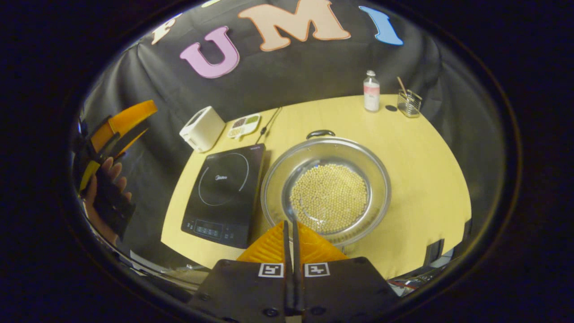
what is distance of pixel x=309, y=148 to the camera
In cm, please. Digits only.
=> 35.9
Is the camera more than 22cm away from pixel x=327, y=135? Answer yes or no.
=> Yes
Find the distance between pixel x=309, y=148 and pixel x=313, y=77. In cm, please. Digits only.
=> 43.4
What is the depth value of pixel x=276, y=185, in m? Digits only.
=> 0.344
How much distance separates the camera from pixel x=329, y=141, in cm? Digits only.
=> 34.1
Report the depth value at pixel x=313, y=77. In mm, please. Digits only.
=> 526
